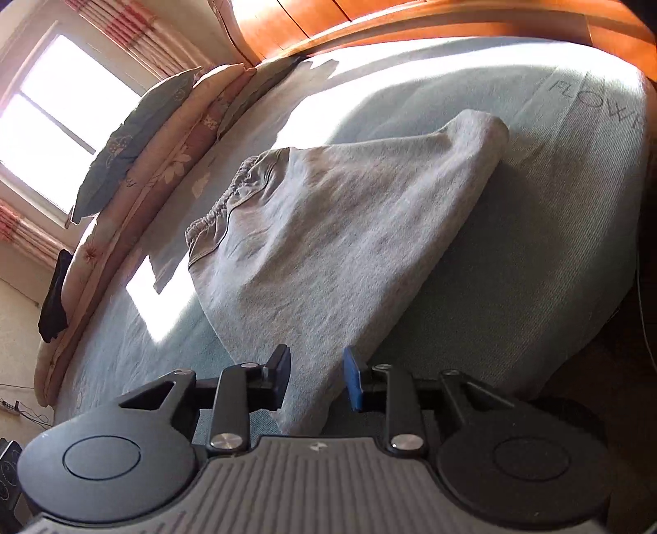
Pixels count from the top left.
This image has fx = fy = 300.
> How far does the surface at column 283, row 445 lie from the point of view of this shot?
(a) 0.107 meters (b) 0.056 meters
b
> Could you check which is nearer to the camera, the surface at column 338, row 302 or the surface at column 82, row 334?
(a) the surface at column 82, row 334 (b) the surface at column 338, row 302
b
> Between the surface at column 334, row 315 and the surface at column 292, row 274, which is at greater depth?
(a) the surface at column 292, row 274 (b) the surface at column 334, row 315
a
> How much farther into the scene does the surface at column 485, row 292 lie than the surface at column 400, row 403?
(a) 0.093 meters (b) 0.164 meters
a
